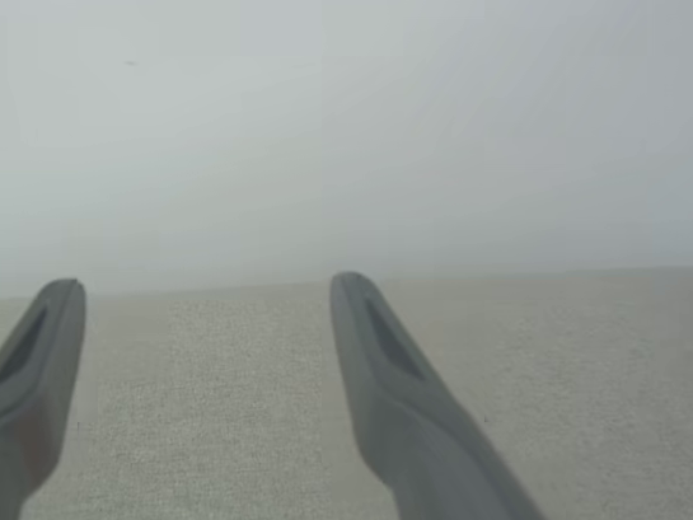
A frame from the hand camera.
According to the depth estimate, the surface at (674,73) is 27.8 in from the camera.
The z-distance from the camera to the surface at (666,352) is 17.8 in.
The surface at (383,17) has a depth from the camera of 24.1 in.
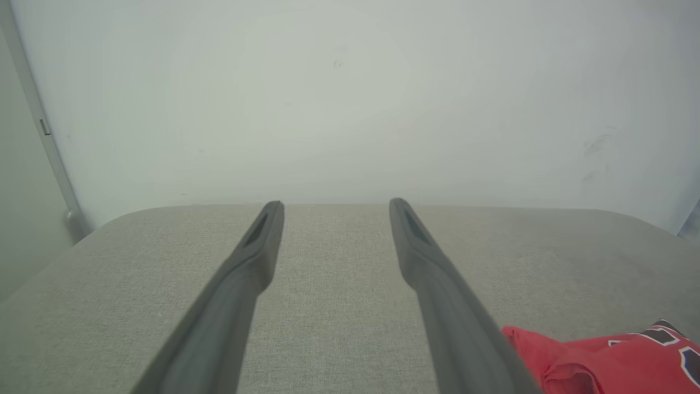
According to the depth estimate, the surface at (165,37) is 20.9 in from the camera.
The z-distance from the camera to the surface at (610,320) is 11.2 in.
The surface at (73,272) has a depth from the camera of 12.4 in.
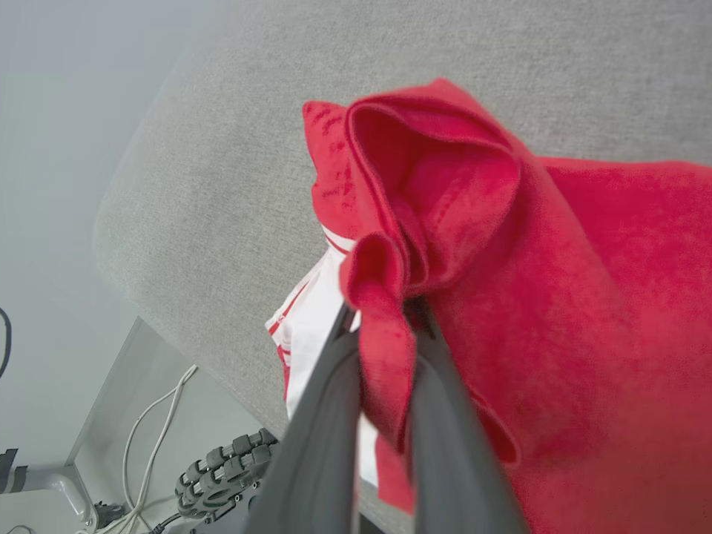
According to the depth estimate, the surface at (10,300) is 26.9 in from the camera.
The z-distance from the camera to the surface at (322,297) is 7.3 in.
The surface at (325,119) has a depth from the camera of 6.5 in.
